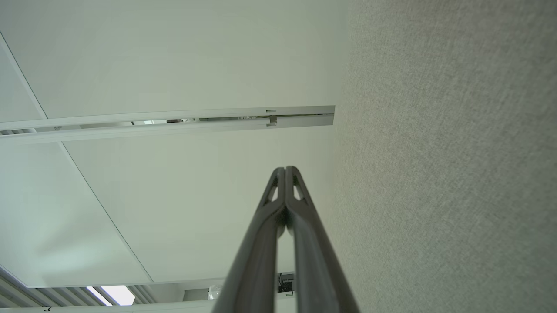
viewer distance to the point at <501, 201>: 5 inches
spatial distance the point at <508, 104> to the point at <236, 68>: 26 inches
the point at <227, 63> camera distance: 26 inches
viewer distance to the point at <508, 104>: 4 inches
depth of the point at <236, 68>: 26 inches
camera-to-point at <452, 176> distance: 6 inches
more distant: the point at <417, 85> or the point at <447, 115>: The point at <417, 85>
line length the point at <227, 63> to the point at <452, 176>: 25 inches
